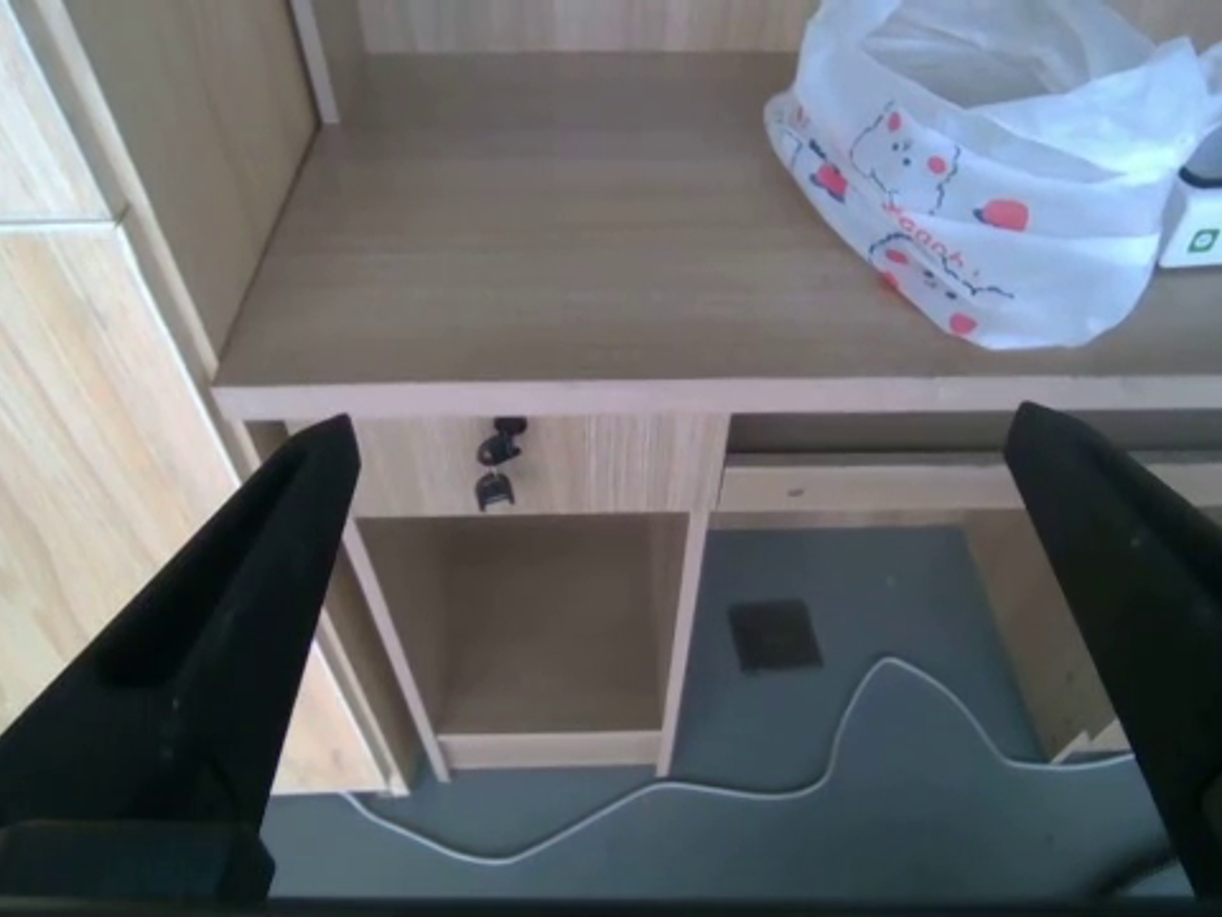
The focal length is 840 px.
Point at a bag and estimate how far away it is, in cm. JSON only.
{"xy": [1009, 166], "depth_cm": 44.9}
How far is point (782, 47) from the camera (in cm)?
75.2
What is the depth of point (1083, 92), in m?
0.41
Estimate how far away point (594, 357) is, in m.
0.50
